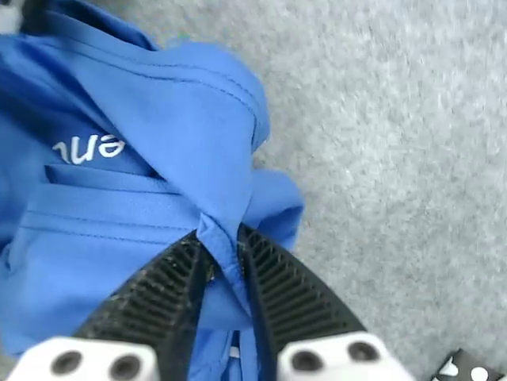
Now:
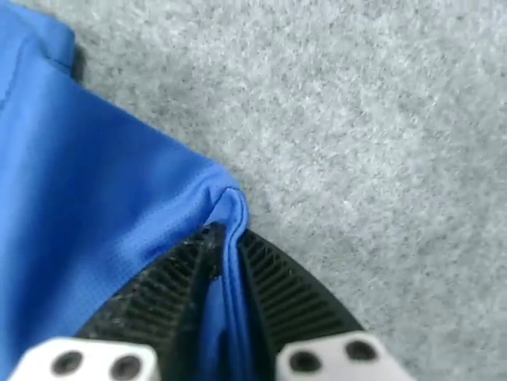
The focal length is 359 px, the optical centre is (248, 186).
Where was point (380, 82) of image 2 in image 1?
[379, 96]
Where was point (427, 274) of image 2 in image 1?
[390, 224]
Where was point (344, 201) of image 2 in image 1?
[345, 168]
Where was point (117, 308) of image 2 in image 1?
on the gripper
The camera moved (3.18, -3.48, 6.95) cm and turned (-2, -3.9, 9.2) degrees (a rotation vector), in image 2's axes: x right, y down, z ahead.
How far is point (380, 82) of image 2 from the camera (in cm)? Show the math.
Match in image 1: (379, 96)
Lens distortion: small
With the camera's turn undone = (379, 96) rotated by (2, 3.9, -9.2) degrees = (391, 57)
Parallax in y = 57 − 82 = -25 px
Pixels from centre = 57 − 186 = -129 px
Depth = (focal length × move down − pixels from centre × move ahead) / parallax = (359 × (-3.48) − (-129) × 6.95) / (-25) = (-1249.32 − (-896.55)) / (-25) = -352.77 / (-25) = 14.1 cm
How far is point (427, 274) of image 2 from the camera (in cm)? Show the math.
Match in image 1: (390, 224)
Lens distortion: small
With the camera's turn undone = (390, 224) rotated by (2, 3.9, -9.2) degrees = (422, 187)
Parallax in y = 187 − 274 = -87 px
Pixels from centre = 187 − 186 = 1 px
Depth = (focal length × move down − pixels from centre × move ahead) / parallax = (359 × (-3.48) − 1 × 6.95) / (-87) = (-1249.32 − 6.95) / (-87) = -1256.27 / (-87) = 14.4 cm
